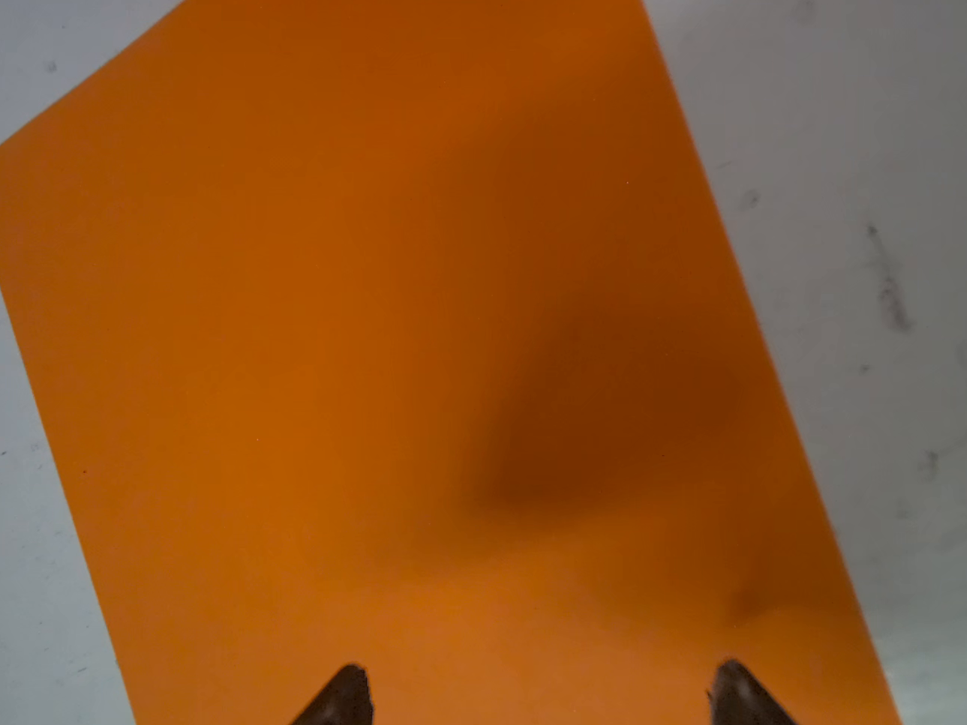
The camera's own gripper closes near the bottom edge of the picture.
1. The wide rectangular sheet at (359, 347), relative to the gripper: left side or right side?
left
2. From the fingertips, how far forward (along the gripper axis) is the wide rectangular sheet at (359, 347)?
2.4 inches
